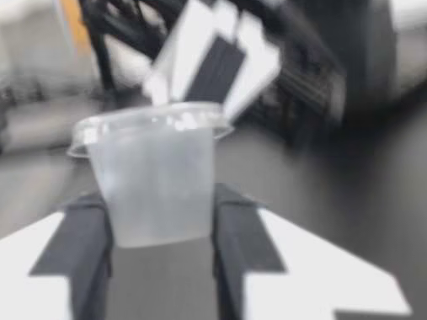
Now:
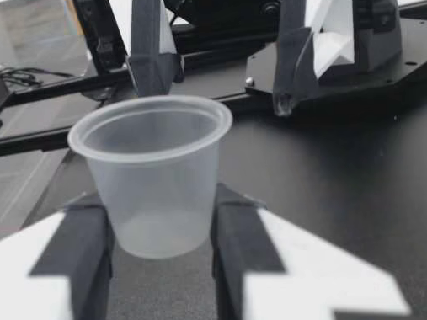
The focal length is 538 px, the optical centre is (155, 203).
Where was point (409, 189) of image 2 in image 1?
[402, 198]
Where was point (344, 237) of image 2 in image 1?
[340, 239]
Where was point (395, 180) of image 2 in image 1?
[388, 189]
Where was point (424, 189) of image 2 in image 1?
[416, 197]
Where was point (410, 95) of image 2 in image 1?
[403, 115]
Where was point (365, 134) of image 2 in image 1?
[360, 148]
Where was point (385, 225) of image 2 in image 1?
[379, 228]
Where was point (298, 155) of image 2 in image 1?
[297, 166]
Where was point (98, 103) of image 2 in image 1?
hidden
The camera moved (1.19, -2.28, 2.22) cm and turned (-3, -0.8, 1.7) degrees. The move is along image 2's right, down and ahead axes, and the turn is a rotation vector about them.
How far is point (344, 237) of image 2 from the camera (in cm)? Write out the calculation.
Match in image 1: (340, 239)
Lens distortion: small
With the camera's turn undone = (340, 239) rotated by (3, 0.8, -1.7) degrees = (349, 205)
Parallax in y = 205 - 237 = -32 px
Pixels from centre = 205 - 203 = 2 px
Depth = (focal length * move down - pixels from centre * move ahead) / parallax = (538 * (-2.28) - 2 * 2.22) / (-32) = (-1226.64 - 4.44) / (-32) = -1231.08 / (-32) = 38.5 cm
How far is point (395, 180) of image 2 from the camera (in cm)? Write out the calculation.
Match in image 1: (388, 189)
Lens distortion: small
With the camera's turn undone = (388, 189) rotated by (3, 0.8, -1.7) degrees = (397, 153)
Parallax in y = 153 - 180 = -27 px
Pixels from centre = 153 - 203 = -50 px
Depth = (focal length * move down - pixels from centre * move ahead) / parallax = (538 * (-2.28) - (-50) * 2.22) / (-27) = (-1226.64 - (-111)) / (-27) = -1115.64 / (-27) = 41.3 cm
